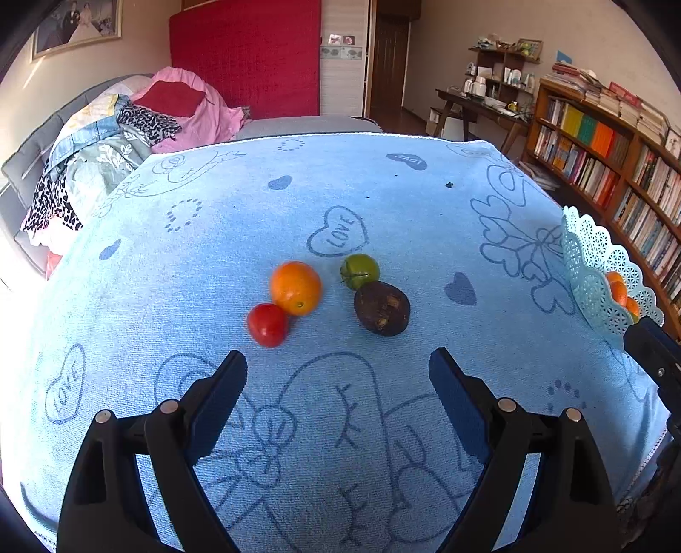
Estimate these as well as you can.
- If you widened the canvas to add room next to the small red tomato at 266,321 on the side away from the dark brown fruit at 381,306, which edge would you extend, left or right?
= left
- Shifting the small red tomato at 266,321 which way, left or right in the camera view, would widen the horizontal gap between it and the dark brown fruit at 381,306?
= left
